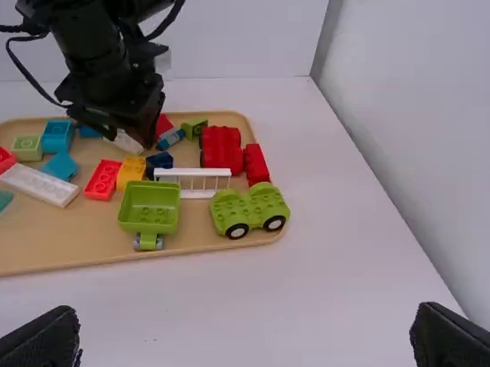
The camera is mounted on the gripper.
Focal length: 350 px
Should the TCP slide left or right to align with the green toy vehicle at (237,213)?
left

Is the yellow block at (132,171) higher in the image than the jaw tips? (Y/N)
Y

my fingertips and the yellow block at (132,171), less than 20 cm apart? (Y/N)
N

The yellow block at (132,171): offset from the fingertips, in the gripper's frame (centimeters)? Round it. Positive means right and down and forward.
-15, 10, 35

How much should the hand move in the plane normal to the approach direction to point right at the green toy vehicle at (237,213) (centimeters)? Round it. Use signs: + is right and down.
-1, 13

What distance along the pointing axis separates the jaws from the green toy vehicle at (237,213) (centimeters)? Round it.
31

